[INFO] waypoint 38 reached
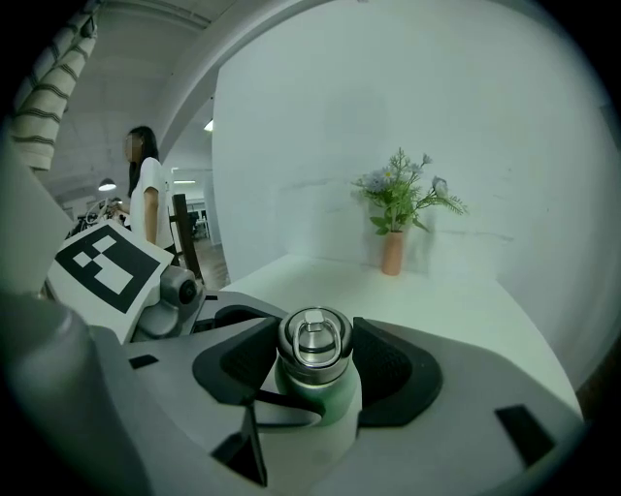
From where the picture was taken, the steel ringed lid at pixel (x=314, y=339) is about 7.9 cm away.
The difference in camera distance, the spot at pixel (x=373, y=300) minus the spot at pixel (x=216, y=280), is -182.5 cm.
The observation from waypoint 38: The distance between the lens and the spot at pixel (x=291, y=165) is 50.8 cm.
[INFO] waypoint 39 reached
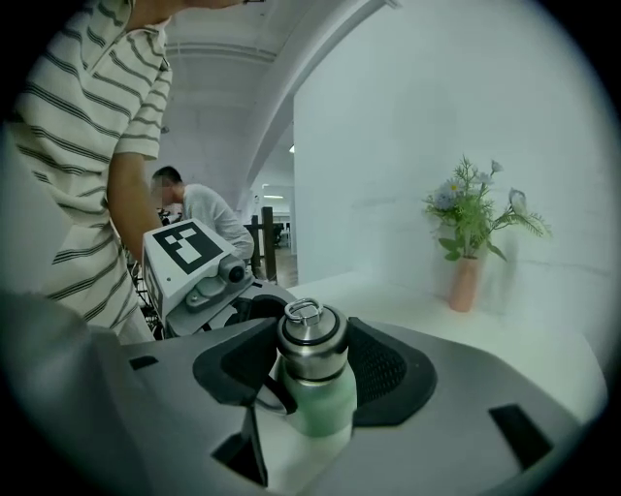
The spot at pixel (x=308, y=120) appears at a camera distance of 77.0 cm.
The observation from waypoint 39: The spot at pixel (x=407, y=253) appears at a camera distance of 40.7 cm.
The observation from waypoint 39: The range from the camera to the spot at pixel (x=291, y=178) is 431.3 cm.
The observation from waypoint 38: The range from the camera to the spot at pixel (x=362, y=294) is 33.8 cm.
